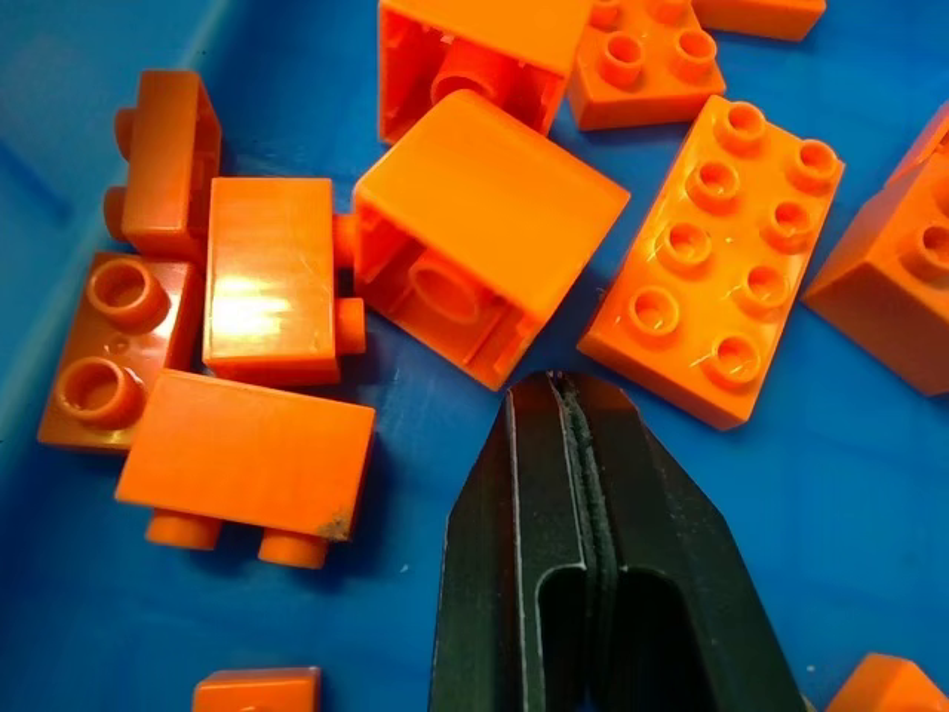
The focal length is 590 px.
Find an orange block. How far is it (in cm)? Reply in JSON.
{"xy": [484, 244], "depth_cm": 8.2}
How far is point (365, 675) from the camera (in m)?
0.086
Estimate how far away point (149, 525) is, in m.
0.089
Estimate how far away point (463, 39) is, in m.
0.093
